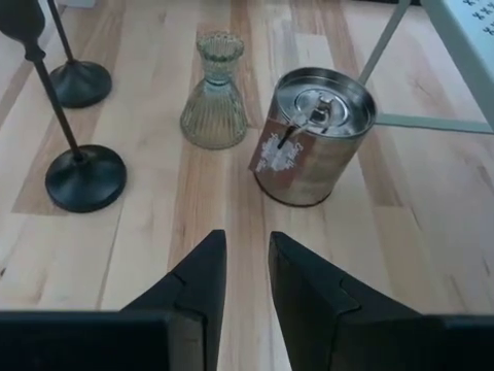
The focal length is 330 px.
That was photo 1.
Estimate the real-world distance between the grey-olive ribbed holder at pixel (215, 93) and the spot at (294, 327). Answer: 250 millimetres.
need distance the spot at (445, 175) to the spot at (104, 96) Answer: 356 millimetres.
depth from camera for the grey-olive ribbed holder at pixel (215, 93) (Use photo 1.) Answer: 298 millimetres.
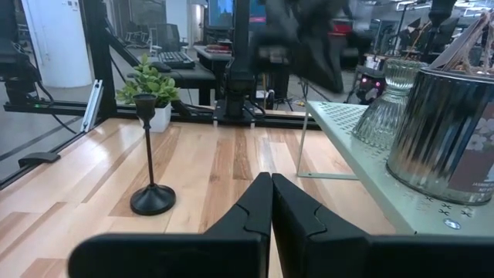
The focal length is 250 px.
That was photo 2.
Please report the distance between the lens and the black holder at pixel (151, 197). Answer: 380 millimetres.
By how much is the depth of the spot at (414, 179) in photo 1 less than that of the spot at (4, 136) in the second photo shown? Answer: 1823 millimetres.
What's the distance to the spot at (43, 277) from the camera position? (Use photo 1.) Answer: 232 millimetres.
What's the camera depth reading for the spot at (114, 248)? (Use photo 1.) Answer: 253 millimetres.
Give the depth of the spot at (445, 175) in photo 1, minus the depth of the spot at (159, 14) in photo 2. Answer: -3461 millimetres.
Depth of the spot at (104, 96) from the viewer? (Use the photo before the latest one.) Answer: 342 millimetres.
